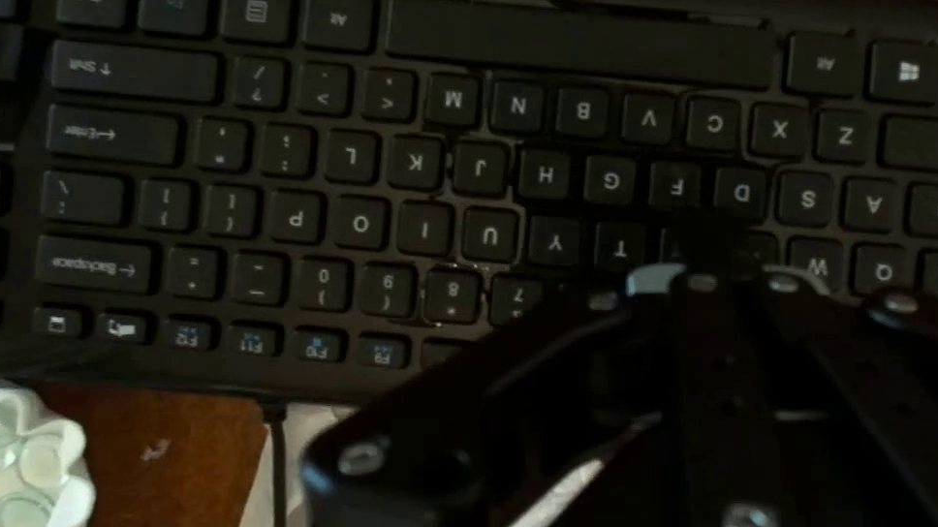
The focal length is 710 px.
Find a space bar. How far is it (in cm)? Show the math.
Position in the image: (440, 29)
Endpoints: (388, 25), (772, 60)
Span in pixels = sqrt((772 - 388)**2 + (60 - 25)**2) = 386 px
Real span ~ 11.1 cm
Distance = focal length * real span / span in pixels = 710 * 11.1 / 386 = 20.4 cm
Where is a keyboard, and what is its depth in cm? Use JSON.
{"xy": [306, 145], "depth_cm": 20.6}
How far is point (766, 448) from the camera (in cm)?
8.0
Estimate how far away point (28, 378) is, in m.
0.213
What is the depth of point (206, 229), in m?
0.206
